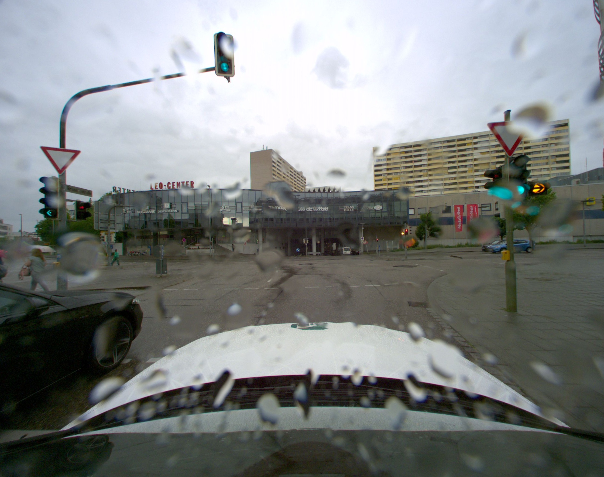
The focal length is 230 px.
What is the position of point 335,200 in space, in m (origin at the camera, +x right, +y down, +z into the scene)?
(5.92, -7.43, 46.02)

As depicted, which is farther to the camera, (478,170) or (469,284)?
(469,284)

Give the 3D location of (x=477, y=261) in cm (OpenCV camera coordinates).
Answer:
(1173, 167, 1548)

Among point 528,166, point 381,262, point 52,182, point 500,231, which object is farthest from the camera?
point 500,231

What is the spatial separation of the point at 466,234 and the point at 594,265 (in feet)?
136

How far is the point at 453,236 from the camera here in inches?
1893

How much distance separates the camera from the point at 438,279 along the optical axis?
8602 mm

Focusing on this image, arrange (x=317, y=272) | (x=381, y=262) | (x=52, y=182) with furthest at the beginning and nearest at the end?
(x=381, y=262), (x=317, y=272), (x=52, y=182)

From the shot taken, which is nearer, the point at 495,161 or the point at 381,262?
the point at 495,161

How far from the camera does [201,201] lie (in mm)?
40531

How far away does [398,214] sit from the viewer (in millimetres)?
44775

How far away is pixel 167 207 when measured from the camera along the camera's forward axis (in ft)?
132

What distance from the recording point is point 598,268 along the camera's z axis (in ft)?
32.1

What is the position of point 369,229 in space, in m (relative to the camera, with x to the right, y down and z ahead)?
(14.94, -1.76, 53.33)

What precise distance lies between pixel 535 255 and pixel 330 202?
105ft

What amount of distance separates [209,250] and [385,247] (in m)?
37.7

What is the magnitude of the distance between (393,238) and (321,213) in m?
18.6

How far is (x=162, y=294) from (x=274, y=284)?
3668 millimetres

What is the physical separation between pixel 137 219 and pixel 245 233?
1909 cm

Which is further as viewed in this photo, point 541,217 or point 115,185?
point 541,217

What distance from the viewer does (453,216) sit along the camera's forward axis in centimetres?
4811

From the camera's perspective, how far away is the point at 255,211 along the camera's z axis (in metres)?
42.5

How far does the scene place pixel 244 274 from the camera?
465 inches
